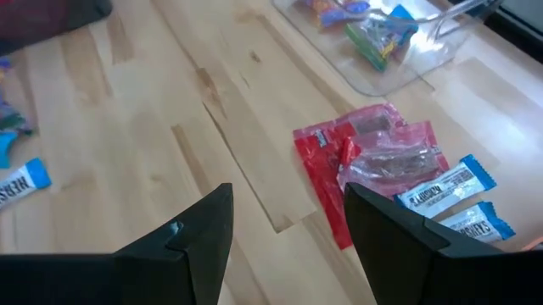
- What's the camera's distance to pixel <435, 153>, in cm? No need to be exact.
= 26
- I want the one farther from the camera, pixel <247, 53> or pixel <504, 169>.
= pixel <247, 53>
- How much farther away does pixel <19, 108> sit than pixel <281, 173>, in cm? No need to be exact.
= 5
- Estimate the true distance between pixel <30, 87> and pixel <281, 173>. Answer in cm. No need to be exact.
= 33
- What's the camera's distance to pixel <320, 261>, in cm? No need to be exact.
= 23
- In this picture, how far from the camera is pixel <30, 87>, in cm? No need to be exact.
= 34
